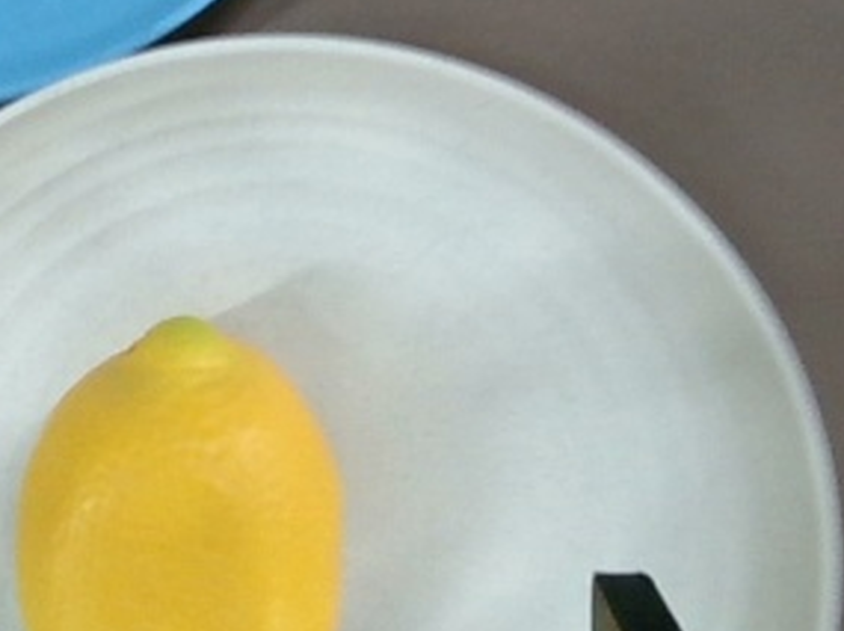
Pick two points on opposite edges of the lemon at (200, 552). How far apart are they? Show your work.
Actual size ≈ 5.9 cm
Edges: (19, 552), (342, 552)
Size in pixels = 342 − 19 = 323 px
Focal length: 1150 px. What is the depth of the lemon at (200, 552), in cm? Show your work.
Depth = focal length × actual size / size in pixels = 1150 × 5.9 / 323 = 21.0 cm
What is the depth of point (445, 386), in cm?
24.8
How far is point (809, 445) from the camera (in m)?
0.23
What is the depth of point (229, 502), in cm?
20.2
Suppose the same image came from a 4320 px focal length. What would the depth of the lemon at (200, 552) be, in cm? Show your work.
Depth = focal length × actual size / size in pixels = 4320 × 5.9 / 323 = 78.9 cm
